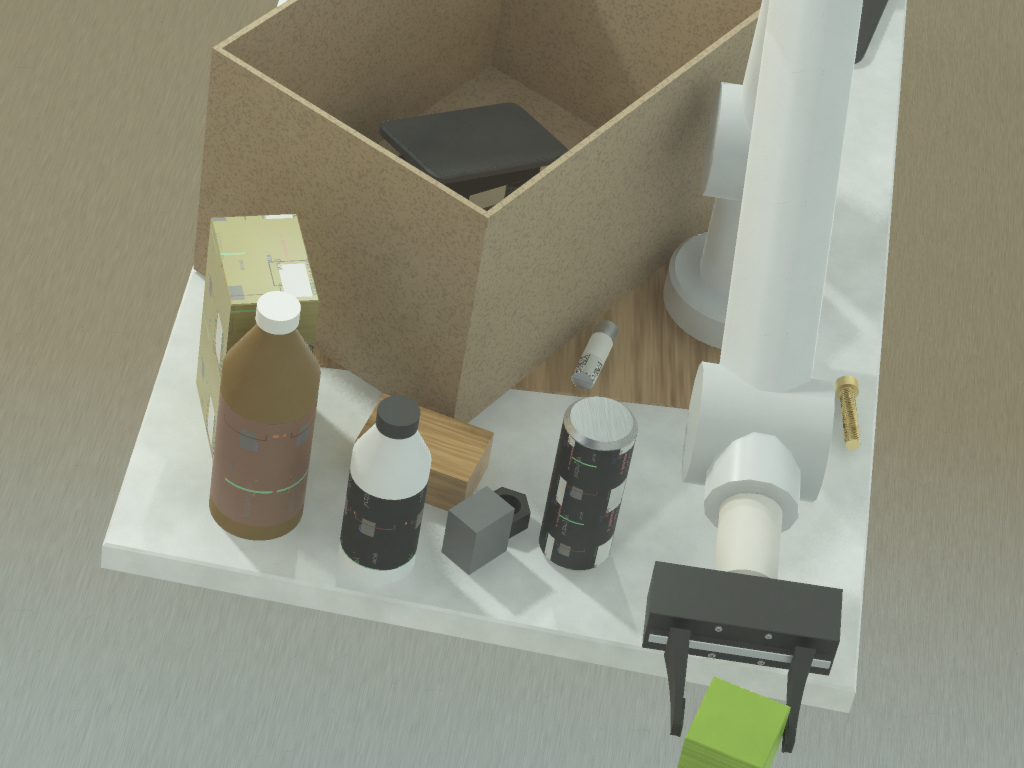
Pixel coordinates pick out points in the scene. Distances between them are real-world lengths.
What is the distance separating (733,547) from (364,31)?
22.53 inches

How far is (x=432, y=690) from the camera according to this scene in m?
3.383

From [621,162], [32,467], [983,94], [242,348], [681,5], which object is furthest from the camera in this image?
[983,94]

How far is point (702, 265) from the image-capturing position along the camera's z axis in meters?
2.458

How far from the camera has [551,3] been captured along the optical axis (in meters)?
2.591

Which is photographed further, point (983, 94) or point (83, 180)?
point (983, 94)

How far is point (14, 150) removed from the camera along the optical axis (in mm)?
3928

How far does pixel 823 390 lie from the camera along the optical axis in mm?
2204

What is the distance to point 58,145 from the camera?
3.946 meters

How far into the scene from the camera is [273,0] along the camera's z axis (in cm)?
422.1

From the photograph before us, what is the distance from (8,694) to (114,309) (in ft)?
2.013

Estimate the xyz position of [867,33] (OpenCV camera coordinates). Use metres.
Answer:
(0.317, -0.312, 2.773)

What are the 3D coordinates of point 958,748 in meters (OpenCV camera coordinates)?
(0.491, 0.401, 3.425)

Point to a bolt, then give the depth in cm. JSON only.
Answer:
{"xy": [849, 409], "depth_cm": 241.1}

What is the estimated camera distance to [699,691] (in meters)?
3.434

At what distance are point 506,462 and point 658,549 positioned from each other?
136 millimetres

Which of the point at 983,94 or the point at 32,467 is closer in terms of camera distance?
the point at 32,467

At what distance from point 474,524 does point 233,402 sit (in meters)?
0.198

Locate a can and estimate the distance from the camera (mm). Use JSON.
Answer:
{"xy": [587, 483], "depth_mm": 2201}
